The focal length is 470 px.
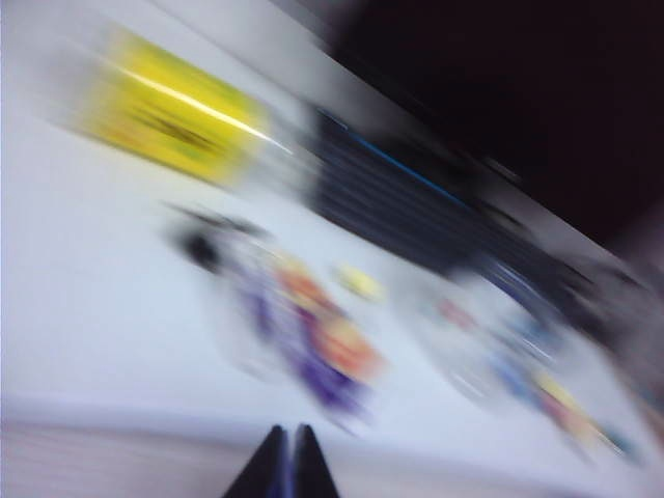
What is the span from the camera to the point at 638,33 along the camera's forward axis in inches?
19.24

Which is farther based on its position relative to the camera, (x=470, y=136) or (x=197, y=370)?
(x=470, y=136)

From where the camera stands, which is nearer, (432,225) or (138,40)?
(138,40)

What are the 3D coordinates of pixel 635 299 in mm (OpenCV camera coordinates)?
(519, 86, 835)

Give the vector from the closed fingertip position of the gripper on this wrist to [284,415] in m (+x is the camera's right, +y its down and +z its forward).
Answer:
(-0.018, 0.042, 0.134)

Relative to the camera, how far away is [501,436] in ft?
1.105

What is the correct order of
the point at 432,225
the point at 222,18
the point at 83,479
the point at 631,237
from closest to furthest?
the point at 83,479, the point at 432,225, the point at 222,18, the point at 631,237

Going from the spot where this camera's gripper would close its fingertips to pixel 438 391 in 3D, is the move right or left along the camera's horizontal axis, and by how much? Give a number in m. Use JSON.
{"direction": "right", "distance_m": 0.076}

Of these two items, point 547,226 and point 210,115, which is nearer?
point 210,115

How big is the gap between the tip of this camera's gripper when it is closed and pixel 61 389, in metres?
0.122

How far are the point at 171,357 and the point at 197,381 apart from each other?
16 millimetres

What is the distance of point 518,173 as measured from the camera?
1.929 feet

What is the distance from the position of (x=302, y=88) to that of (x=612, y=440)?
502 millimetres

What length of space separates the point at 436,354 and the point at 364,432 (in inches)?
4.73

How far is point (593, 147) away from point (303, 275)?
45.3 centimetres

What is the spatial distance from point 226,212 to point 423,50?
0.288 m

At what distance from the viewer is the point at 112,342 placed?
0.650 feet

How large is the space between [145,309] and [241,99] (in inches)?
6.07

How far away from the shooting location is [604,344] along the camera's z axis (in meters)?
0.748

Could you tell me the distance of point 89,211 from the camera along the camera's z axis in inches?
9.44

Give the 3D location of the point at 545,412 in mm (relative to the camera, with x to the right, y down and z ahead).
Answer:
(174, 138, 404)

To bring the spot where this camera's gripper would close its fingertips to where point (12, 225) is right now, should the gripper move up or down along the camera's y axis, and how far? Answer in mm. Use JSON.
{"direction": "up", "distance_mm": 49}

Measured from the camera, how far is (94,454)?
0.178 metres

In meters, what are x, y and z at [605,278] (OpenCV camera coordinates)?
(0.484, 0.051, 0.867)

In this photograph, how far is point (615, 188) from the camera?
0.622 m

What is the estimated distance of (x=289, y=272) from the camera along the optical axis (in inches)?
11.60

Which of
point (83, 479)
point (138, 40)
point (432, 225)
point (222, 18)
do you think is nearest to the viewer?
point (83, 479)
